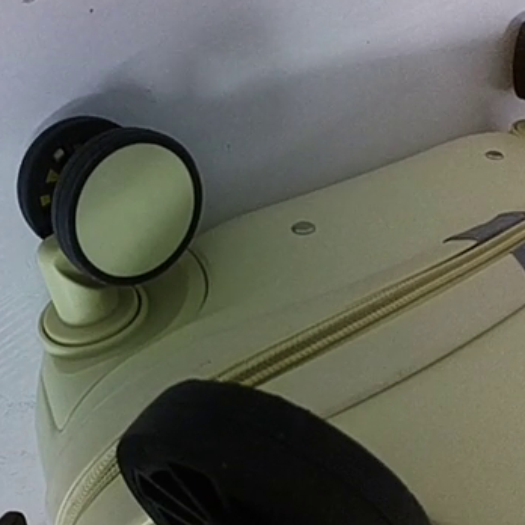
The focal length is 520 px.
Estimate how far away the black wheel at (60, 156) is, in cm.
19.8
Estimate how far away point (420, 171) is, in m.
0.244
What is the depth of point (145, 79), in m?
0.198
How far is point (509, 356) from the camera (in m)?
0.121
